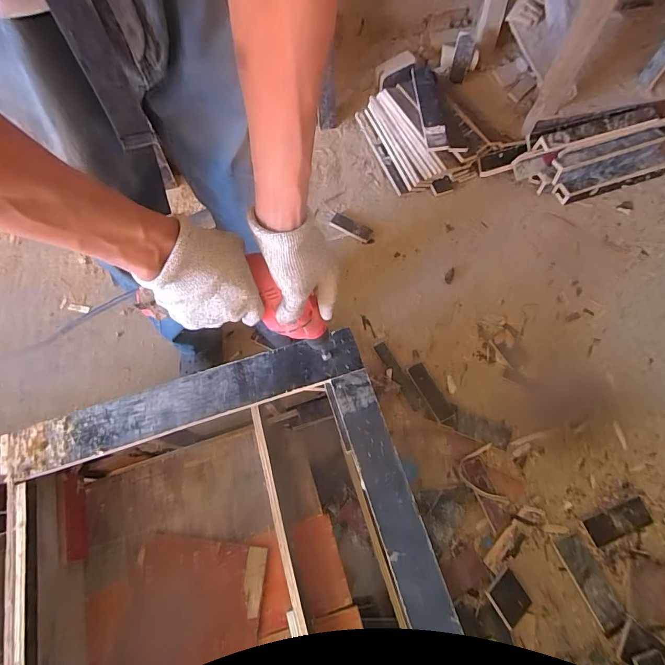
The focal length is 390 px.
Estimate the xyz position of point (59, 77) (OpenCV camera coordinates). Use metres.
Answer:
(-0.251, -0.235, 0.358)

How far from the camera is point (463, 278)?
1.186 metres

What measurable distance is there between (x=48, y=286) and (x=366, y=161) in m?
1.106

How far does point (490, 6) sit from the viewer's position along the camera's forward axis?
1.410 metres

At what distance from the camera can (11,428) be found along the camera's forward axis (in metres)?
1.036

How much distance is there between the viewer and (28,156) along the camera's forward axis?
0.254m

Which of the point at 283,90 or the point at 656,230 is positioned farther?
the point at 656,230

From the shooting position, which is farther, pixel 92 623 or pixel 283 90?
pixel 92 623

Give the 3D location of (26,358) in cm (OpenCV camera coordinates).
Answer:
(-86.9, 7.5, 110.7)

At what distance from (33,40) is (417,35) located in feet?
5.395

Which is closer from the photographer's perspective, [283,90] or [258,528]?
[283,90]

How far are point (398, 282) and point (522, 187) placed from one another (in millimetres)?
568

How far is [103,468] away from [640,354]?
4.506ft

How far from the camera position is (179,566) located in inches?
25.81

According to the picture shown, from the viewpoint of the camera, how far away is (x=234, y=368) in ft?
2.161

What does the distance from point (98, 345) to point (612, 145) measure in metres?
1.672

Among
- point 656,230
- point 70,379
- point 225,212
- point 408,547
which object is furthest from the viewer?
point 656,230

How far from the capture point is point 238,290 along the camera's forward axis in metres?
0.387

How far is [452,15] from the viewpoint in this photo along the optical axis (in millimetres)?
1515

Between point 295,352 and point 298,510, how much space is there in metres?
0.279

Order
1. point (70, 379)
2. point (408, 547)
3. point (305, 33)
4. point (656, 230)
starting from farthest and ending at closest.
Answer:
1. point (656, 230)
2. point (70, 379)
3. point (408, 547)
4. point (305, 33)

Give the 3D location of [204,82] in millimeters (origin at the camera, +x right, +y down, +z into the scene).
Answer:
(-143, -280, 436)

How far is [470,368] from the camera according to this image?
3.523ft
